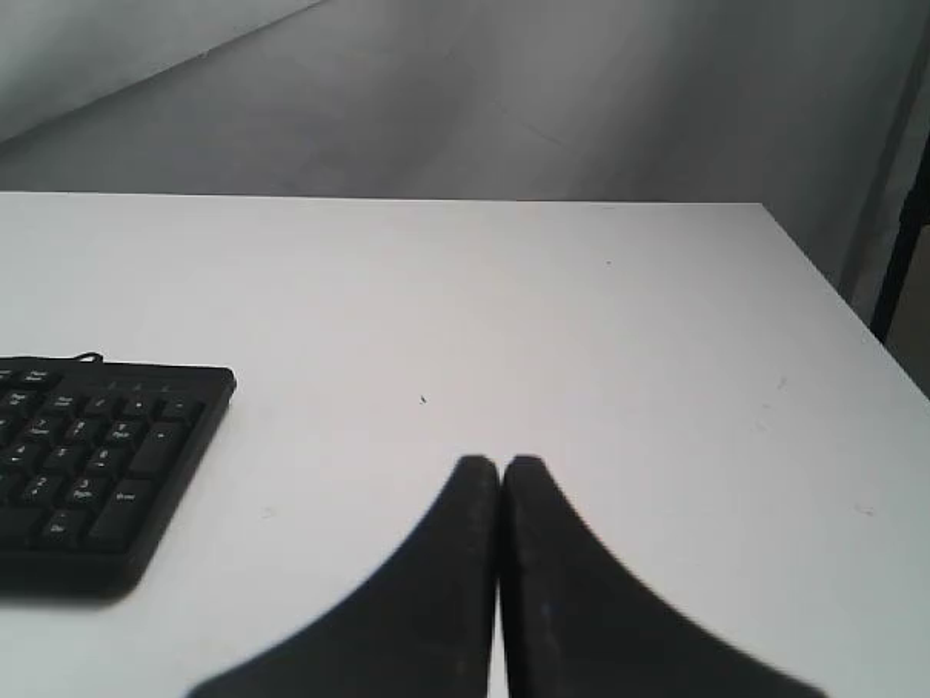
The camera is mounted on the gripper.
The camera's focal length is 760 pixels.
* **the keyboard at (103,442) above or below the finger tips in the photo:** above
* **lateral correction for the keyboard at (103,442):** left
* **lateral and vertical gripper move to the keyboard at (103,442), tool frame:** left by 18.0 centimeters, down by 9.7 centimeters
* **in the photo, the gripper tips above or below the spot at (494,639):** above
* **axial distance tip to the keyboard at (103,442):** 22.0 centimeters
